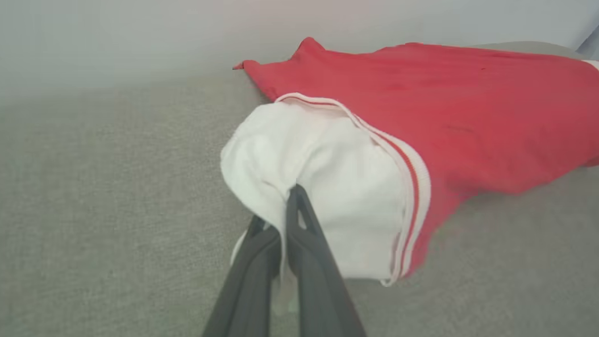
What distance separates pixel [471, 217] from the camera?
231 mm

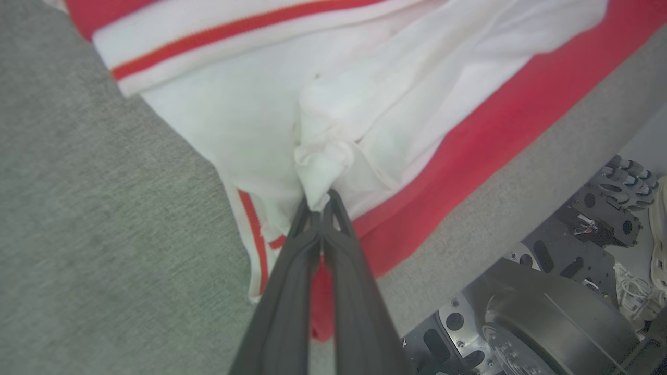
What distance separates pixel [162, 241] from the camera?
98 mm

